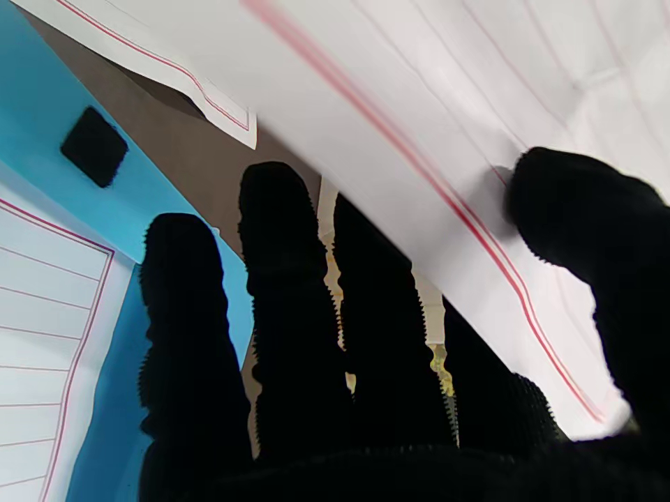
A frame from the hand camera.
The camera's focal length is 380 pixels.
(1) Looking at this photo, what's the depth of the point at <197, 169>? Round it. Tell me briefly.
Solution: Roughly 33 cm from the viewpoint.
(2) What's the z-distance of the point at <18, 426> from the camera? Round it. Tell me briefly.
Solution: Its depth is about 18 cm.
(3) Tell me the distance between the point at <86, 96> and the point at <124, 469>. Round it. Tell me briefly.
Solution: I'd say 21 cm.
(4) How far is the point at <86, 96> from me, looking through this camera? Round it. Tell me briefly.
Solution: The camera is 16 cm from the point at <86, 96>.
